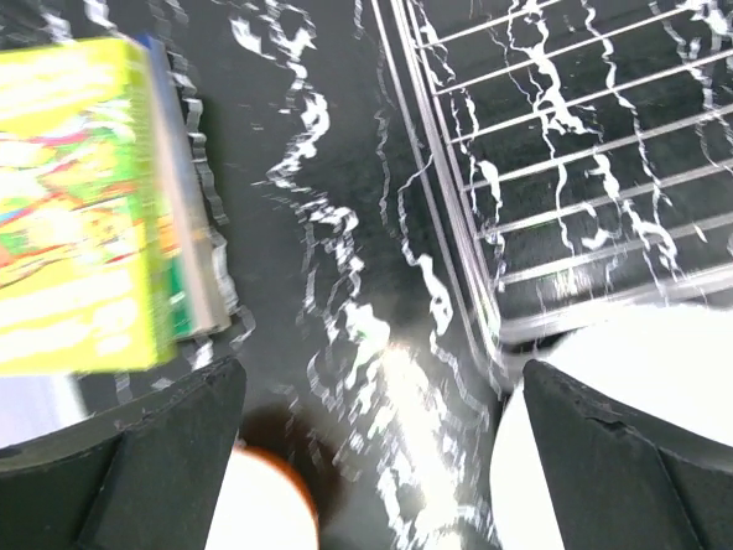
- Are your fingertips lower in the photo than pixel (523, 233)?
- yes
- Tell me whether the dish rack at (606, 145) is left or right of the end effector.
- right
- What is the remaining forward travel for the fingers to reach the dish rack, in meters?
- 0.190 meters
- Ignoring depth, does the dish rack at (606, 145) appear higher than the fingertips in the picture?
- yes
